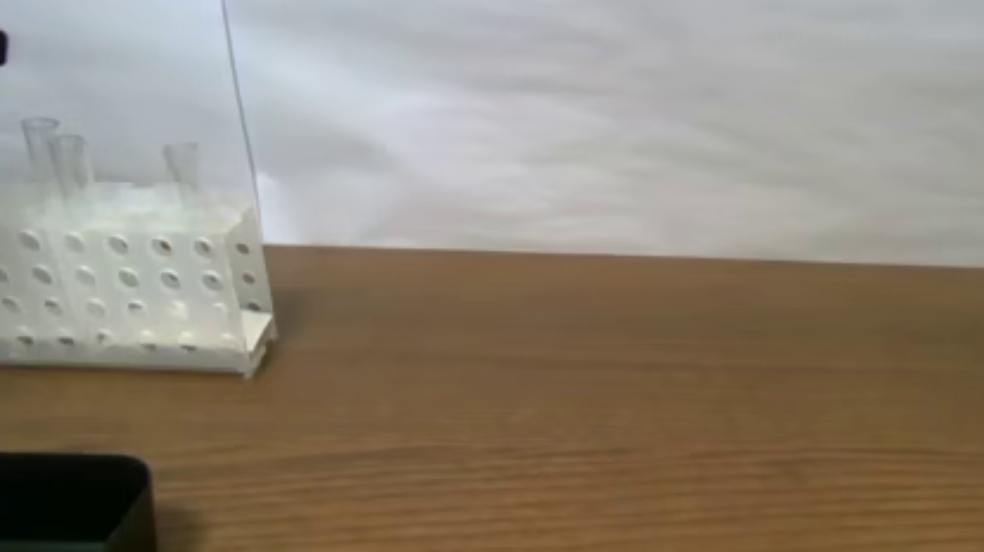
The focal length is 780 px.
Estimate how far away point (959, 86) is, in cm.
58.1
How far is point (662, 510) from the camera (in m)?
0.379
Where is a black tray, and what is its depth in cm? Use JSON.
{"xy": [5, 538], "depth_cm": 33.0}
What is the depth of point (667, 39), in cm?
55.0
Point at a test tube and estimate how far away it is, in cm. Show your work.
Position in the image: (69, 145)
Opposite edges: (65, 137), (79, 201)
Span in the image = sqrt((79 - 65)^2 + (201 - 137)^2) = 66 px
True span ≈ 3.5 cm
Depth = focal length * true span / span in the image = 780 * 3.5 / 66 = 41.4 cm
